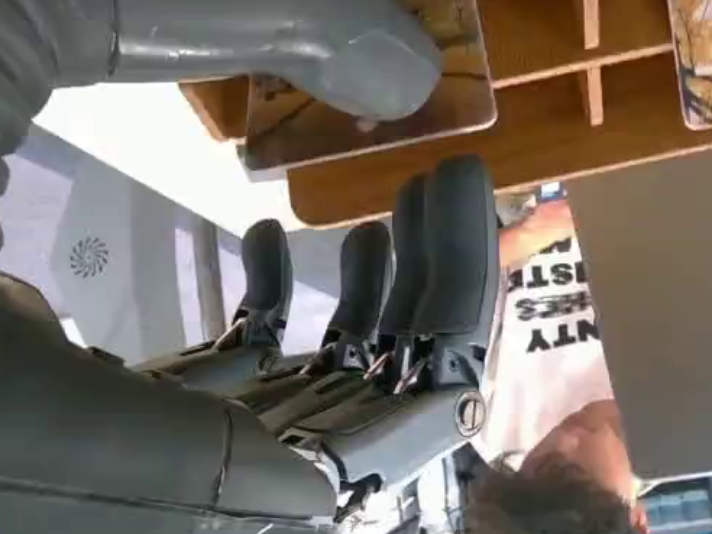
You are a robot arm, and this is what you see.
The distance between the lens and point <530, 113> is 18.8 centimeters.
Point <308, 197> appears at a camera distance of 20.1 centimeters.
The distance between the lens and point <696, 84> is 14.8 centimeters.
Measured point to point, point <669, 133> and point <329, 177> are 10.3 centimeters apart.
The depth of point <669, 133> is 17.1 centimeters.
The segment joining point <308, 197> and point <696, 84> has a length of 11.5 centimeters.
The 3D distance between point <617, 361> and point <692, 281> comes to 6.0 centimeters.
